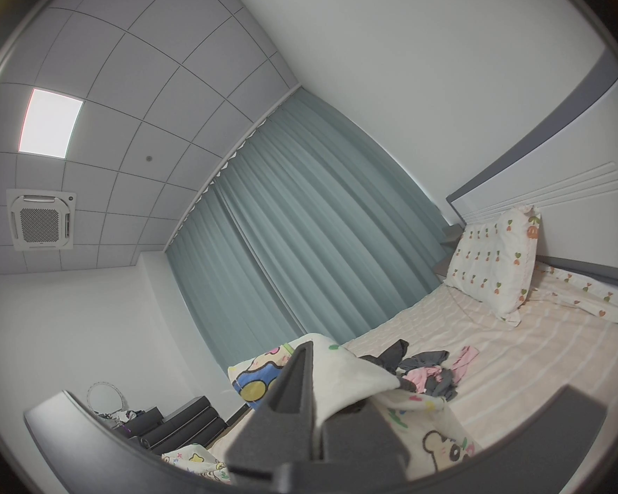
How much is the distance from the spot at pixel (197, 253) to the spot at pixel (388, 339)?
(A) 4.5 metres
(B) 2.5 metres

B

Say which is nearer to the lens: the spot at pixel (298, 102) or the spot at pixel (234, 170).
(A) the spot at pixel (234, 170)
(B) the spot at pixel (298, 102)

B

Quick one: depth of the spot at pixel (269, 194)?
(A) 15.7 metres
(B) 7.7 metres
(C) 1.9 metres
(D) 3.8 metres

C

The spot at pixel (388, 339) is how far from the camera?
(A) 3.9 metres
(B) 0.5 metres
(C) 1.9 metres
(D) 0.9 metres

D

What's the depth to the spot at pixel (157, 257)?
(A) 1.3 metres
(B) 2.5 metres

B

